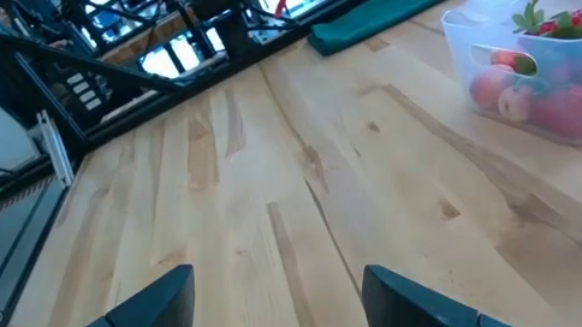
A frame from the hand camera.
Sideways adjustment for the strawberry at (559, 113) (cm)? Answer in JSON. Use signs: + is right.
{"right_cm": 19.8}
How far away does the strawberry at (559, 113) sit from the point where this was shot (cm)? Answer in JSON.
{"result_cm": 26.4}
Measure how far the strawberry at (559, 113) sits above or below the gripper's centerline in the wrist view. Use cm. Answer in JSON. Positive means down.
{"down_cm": -2.9}
